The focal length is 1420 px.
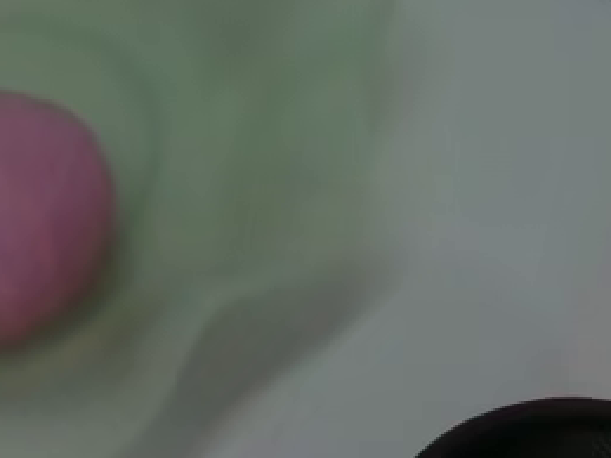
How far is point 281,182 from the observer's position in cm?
36.2

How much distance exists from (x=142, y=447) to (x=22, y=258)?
60mm

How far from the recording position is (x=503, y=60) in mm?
408

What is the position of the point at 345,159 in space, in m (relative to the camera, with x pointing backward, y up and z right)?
(-0.346, 0.017, 0.010)

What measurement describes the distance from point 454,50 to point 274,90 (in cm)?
6.1

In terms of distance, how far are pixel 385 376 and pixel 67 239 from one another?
8.9 centimetres

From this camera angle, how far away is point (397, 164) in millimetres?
393

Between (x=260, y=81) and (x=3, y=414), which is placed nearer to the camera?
(x=3, y=414)

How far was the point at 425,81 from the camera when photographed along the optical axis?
40.5cm

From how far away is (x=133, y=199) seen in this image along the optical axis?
1.270 ft

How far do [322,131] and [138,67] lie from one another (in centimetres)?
7.4

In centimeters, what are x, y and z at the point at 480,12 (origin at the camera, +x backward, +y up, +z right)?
(-41.6, 6.3, 5.1)

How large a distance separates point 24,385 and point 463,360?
110mm

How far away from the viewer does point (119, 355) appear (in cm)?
36.1

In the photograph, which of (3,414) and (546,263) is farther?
(546,263)

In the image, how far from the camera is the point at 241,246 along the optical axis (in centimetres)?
36.0

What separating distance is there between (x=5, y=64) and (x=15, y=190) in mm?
90

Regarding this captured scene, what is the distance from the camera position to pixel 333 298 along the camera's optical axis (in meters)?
0.375

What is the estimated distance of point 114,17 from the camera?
1.352 feet

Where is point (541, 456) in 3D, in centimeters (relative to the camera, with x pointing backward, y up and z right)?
(-25.5, -4.0, 4.2)
